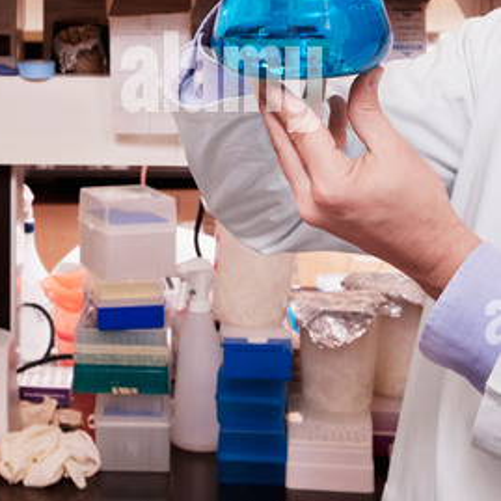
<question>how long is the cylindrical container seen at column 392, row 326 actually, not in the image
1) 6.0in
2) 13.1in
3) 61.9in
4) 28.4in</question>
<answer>1)</answer>
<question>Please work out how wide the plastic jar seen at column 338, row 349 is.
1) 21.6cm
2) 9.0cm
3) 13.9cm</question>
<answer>2)</answer>
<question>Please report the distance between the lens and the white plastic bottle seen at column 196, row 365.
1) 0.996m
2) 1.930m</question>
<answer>2)</answer>
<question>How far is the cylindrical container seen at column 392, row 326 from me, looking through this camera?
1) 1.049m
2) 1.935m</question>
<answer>2)</answer>
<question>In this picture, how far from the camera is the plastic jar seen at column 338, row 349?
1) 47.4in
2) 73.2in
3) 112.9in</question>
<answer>2)</answer>
